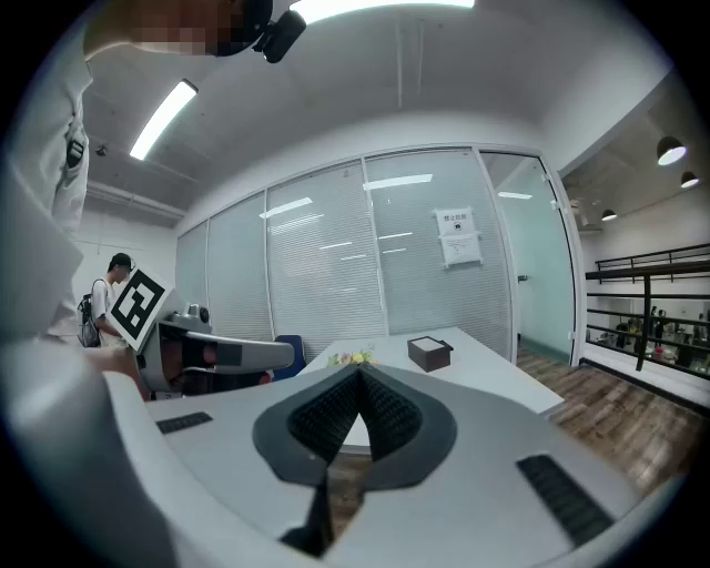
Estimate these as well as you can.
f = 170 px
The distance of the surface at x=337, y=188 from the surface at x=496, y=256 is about 5.1 feet.
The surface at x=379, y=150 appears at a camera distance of 4.5 feet.
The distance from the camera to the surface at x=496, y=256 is 3.8 feet.
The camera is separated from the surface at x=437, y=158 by 4.2 feet.
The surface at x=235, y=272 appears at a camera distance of 5.5 feet.
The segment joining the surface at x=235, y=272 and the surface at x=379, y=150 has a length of 6.6 feet.
